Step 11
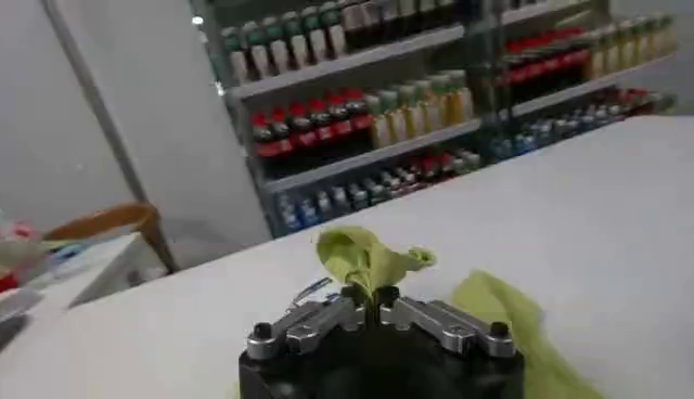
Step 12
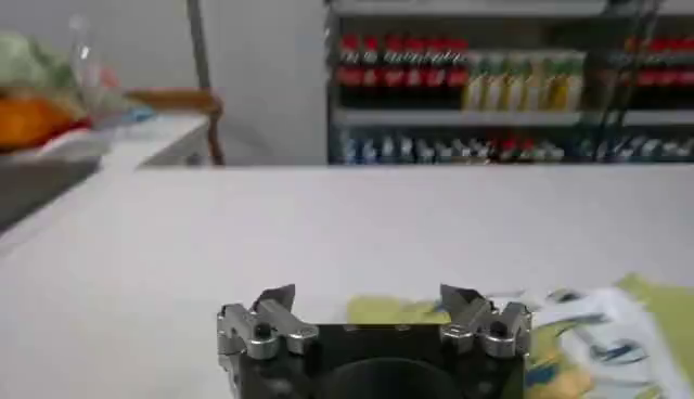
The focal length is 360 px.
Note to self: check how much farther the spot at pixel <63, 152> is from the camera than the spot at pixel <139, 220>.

0.19 metres

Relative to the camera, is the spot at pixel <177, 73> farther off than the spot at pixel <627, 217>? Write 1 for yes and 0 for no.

1

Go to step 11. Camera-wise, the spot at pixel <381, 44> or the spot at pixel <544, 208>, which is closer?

the spot at pixel <544, 208>

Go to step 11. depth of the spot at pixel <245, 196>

1.89 metres

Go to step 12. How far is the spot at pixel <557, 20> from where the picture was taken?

1.43 metres

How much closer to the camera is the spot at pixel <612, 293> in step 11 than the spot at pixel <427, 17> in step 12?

1.12 metres

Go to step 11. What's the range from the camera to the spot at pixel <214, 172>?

1.83 metres

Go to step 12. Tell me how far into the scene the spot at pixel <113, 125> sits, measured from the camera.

0.76 metres

